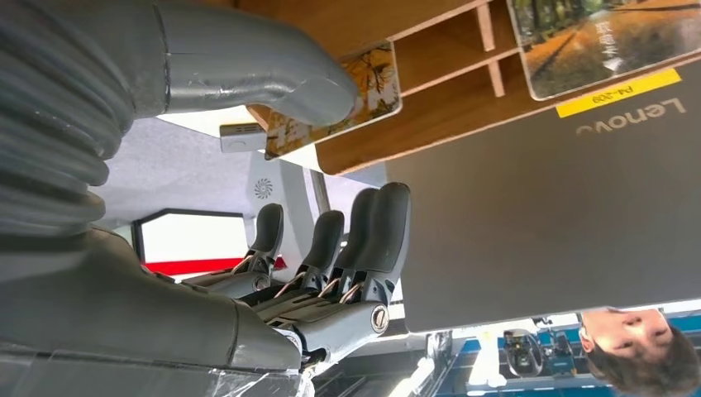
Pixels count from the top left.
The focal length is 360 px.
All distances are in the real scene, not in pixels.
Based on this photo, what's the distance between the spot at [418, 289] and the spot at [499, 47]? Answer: Straight line: 8in.
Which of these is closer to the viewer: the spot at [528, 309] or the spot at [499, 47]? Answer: It looks like the spot at [499, 47] is nearer.
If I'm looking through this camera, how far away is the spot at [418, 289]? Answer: The depth is 11in.
